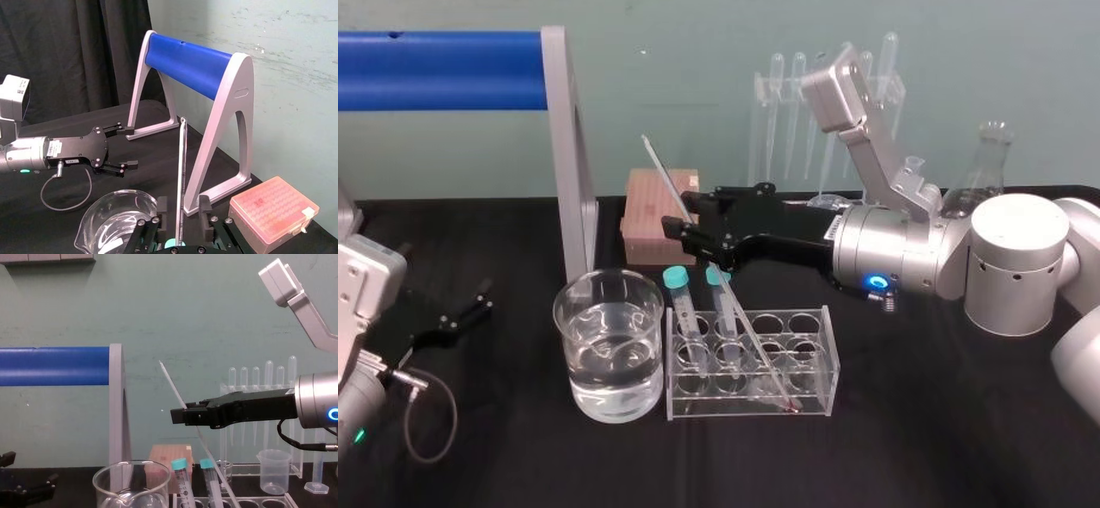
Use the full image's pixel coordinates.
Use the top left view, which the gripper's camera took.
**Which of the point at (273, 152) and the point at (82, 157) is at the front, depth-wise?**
point at (82, 157)

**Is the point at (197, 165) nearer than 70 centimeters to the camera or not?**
yes

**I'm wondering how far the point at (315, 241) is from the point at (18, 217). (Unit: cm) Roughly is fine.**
52

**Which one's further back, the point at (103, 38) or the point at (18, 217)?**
point at (103, 38)

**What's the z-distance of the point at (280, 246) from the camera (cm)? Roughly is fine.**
33

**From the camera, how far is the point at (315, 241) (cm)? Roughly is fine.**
34

